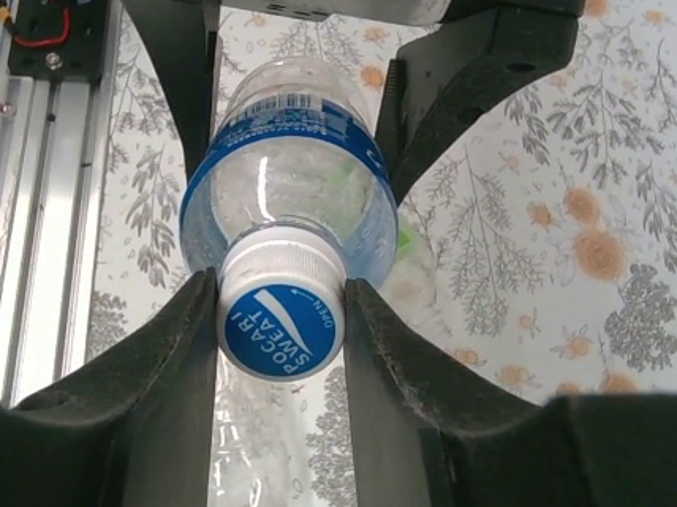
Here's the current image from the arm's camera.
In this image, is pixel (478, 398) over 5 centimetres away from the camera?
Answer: Yes
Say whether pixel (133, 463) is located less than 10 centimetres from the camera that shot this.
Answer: Yes
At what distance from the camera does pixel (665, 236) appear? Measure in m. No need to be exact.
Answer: 0.52 metres
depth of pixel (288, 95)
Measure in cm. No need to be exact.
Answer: 19 centimetres
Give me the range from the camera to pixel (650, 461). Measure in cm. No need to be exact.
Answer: 3 centimetres
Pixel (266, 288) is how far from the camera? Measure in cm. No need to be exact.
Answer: 13 centimetres
